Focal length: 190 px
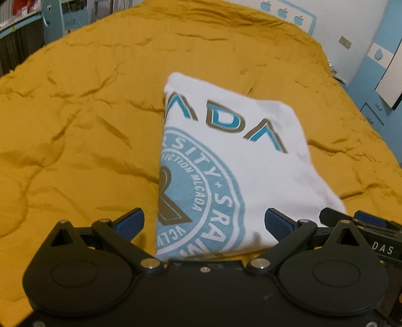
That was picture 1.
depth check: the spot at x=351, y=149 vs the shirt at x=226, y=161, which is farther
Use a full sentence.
Of the pair the spot at x=351, y=149 and the shirt at x=226, y=161, the one farther out is the spot at x=351, y=149.
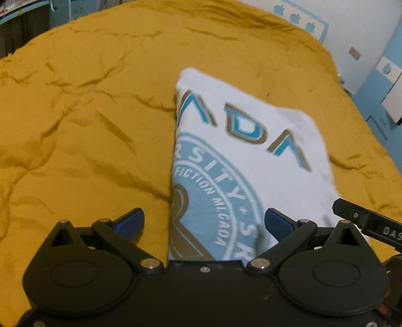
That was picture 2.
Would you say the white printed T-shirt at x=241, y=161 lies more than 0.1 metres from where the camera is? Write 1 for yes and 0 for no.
1
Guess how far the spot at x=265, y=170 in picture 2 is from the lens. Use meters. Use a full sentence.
The distance between the lens and the spot at x=265, y=170 in picture 2 is 0.206 metres.
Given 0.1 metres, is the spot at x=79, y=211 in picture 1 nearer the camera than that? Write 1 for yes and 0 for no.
0
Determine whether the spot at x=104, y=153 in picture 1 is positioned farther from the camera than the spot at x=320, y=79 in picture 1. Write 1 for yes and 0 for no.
0
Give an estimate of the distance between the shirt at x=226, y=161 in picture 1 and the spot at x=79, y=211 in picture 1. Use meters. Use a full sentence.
The segment joining the shirt at x=226, y=161 in picture 1 and the spot at x=79, y=211 in picture 1 has a length of 0.183 metres.
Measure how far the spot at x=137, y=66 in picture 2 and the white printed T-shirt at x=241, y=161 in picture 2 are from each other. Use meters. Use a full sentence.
The 3D distance between the spot at x=137, y=66 in picture 2 and the white printed T-shirt at x=241, y=161 in picture 2 comes to 0.275 metres.
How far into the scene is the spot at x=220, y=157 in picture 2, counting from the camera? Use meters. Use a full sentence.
The scene depth at the spot at x=220, y=157 in picture 2 is 0.190 metres.
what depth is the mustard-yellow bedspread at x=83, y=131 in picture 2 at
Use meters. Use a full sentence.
From where the picture was taken, the mustard-yellow bedspread at x=83, y=131 in picture 2 is about 0.190 metres away.
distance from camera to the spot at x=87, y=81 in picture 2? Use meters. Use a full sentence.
From where the picture was taken, the spot at x=87, y=81 in picture 2 is about 0.242 metres away.
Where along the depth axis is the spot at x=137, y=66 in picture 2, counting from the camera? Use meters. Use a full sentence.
The spot at x=137, y=66 in picture 2 has a depth from the camera of 0.309 metres.
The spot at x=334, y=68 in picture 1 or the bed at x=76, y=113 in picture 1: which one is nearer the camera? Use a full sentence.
Depth-wise, of the spot at x=334, y=68 in picture 1 and the bed at x=76, y=113 in picture 1, the nearer is the bed at x=76, y=113 in picture 1.
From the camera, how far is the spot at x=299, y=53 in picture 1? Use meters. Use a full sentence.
The camera is separated from the spot at x=299, y=53 in picture 1 by 0.965 metres.
